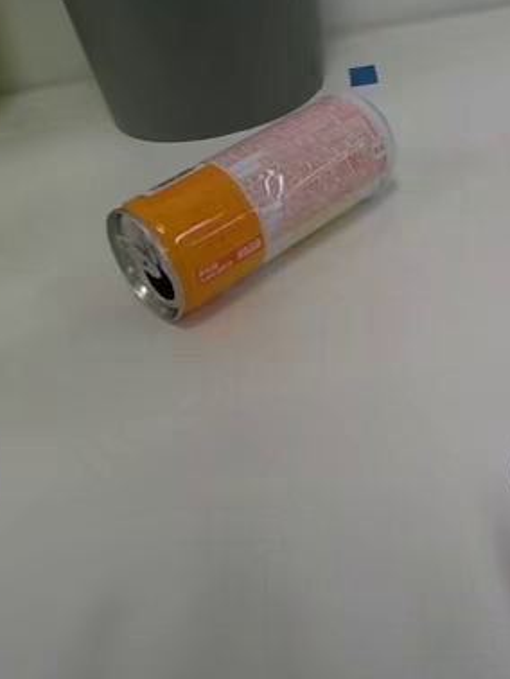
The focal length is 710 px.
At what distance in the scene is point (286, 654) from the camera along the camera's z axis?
0.188m

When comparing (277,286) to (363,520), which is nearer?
(363,520)

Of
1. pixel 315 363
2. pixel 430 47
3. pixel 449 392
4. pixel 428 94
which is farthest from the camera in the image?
pixel 430 47

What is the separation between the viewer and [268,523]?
218 millimetres

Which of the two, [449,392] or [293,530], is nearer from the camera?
[293,530]

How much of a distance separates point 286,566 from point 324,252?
0.511ft

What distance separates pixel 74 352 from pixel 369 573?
15.6cm

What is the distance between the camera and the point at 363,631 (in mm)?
188

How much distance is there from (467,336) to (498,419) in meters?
0.041

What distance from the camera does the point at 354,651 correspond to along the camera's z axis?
0.185 m

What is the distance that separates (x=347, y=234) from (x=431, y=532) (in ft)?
0.528

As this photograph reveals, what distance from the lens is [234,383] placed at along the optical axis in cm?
26.6

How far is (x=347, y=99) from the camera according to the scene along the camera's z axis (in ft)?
1.051

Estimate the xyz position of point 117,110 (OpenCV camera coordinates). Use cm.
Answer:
(-9.3, -15.5, 46.2)

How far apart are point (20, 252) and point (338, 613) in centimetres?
26.0

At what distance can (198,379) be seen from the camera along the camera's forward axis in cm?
27.1

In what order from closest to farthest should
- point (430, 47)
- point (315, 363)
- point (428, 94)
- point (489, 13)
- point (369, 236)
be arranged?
point (315, 363), point (369, 236), point (428, 94), point (430, 47), point (489, 13)

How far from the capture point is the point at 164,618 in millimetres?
201

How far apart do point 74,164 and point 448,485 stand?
1.091 ft

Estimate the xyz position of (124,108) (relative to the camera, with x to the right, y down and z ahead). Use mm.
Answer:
(-87, -153, 453)

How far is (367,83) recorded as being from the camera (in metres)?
0.466

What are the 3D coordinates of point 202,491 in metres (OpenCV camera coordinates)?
(-0.017, 0.047, 0.231)
